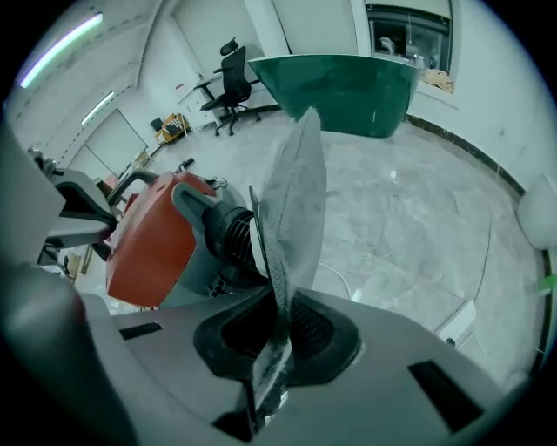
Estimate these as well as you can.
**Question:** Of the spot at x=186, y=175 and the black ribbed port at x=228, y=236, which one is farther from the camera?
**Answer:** The spot at x=186, y=175 is farther.

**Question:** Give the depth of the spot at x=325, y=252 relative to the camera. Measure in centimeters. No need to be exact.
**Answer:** 46 centimeters from the camera.

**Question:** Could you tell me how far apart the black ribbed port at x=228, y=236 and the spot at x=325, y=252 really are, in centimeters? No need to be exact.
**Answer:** Close to 42 centimeters.

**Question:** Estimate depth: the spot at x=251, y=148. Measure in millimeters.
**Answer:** It's roughly 1020 millimeters from the lens.

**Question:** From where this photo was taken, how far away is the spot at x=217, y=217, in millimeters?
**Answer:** It's roughly 121 millimeters from the lens.

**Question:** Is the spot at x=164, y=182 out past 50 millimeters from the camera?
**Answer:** Yes

